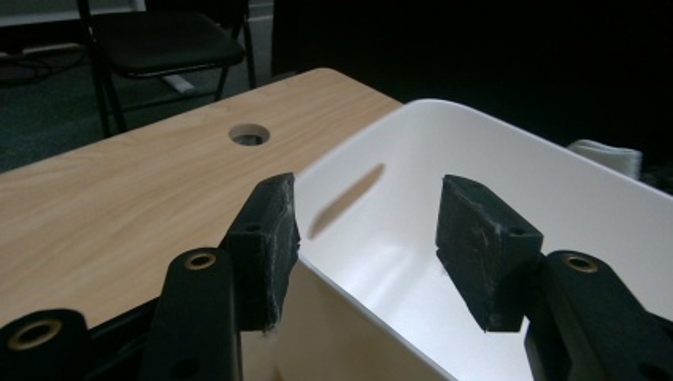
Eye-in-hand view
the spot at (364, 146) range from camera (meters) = 0.212
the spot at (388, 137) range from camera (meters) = 0.231
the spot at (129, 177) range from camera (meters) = 0.340
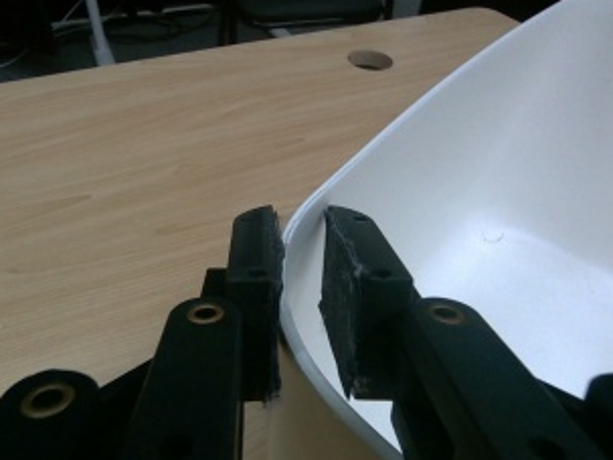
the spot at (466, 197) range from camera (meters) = 0.268
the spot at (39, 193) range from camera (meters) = 0.297
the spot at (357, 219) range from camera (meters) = 0.101
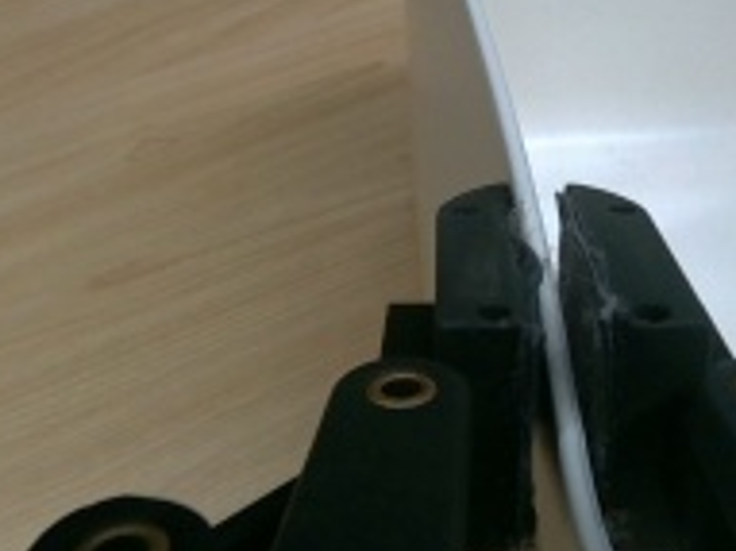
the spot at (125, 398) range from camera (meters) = 0.255
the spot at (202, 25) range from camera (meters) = 0.385
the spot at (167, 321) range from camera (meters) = 0.273
